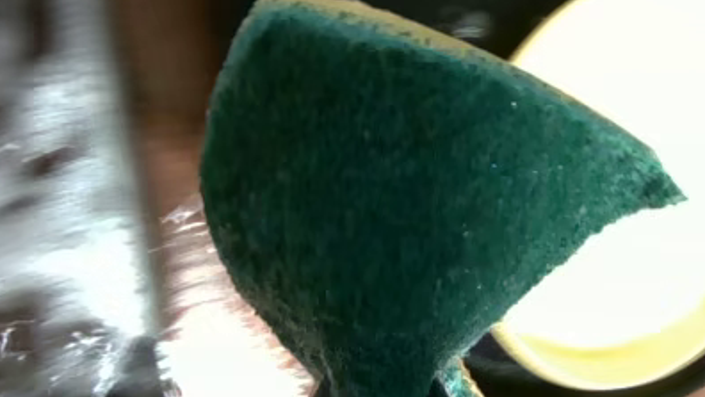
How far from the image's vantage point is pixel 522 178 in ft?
0.266

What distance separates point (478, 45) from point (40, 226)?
17.0 centimetres

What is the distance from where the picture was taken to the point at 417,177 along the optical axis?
80 mm

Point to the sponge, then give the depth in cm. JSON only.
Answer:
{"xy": [412, 216], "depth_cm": 8.0}

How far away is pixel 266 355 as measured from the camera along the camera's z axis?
0.231m

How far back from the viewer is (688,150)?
274 millimetres

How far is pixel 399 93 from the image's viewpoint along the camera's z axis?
80mm

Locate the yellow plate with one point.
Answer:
[684, 177]

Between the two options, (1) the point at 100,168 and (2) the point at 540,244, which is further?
(1) the point at 100,168

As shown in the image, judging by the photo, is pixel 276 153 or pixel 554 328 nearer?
pixel 276 153

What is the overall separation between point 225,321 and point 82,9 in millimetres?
117

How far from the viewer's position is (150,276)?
0.205 m

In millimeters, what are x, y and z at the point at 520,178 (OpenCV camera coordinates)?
(24, -3, 81)

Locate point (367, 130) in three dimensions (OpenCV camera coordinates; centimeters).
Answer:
(0.2, -0.9, 8.1)

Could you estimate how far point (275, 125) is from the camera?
87 mm

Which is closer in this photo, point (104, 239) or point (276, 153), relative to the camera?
point (276, 153)

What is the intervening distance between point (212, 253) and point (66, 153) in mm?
59

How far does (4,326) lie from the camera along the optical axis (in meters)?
0.192

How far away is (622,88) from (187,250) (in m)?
0.198
